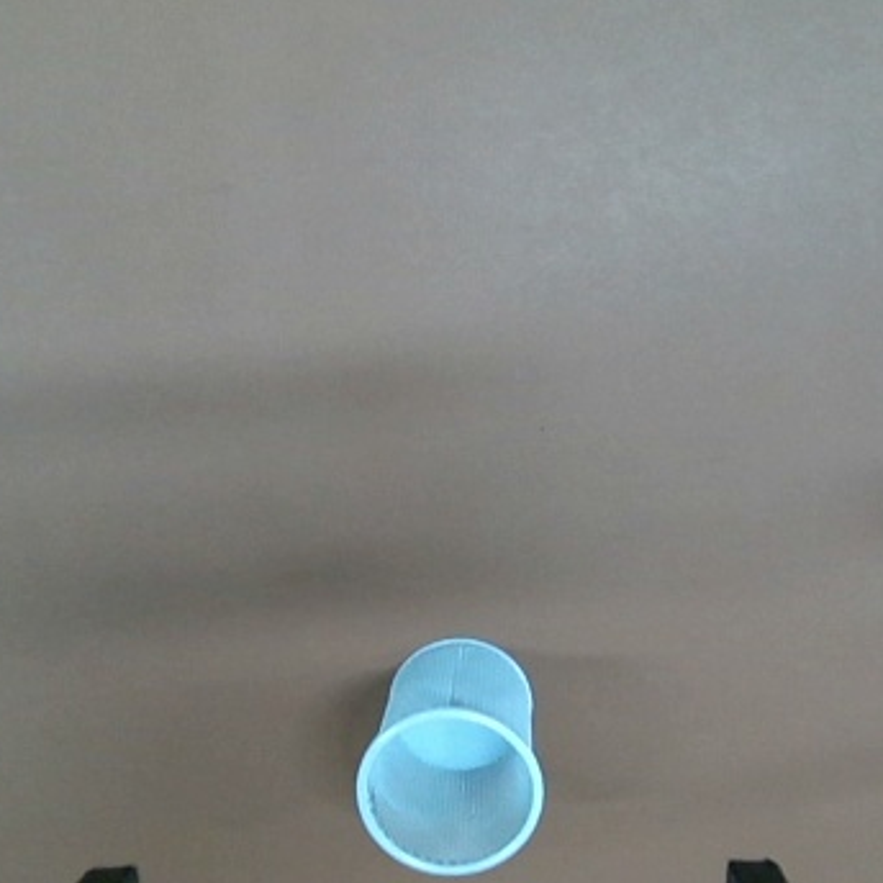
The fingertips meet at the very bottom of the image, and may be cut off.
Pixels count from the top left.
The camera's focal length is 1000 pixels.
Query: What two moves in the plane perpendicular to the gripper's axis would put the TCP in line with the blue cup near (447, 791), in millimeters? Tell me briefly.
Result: Go 15mm to the left and 135mm down.
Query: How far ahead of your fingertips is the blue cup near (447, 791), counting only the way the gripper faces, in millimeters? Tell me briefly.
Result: About 373mm, forward only.
